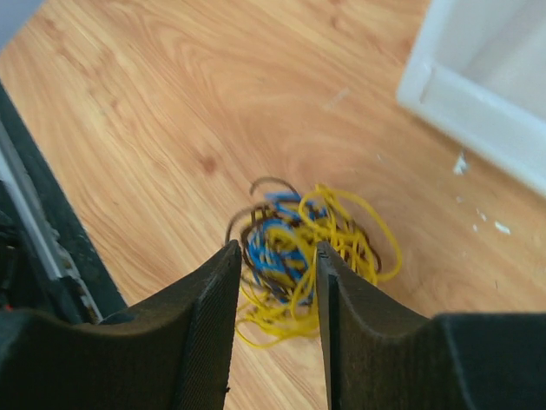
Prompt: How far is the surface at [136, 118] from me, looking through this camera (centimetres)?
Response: 33 centimetres

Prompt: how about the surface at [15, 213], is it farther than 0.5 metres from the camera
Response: no

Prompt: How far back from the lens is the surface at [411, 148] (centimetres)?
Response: 23 centimetres

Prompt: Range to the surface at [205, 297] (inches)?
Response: 4 inches

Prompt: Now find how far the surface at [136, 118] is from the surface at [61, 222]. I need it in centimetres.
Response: 12 centimetres

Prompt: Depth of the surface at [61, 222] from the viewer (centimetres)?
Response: 36 centimetres

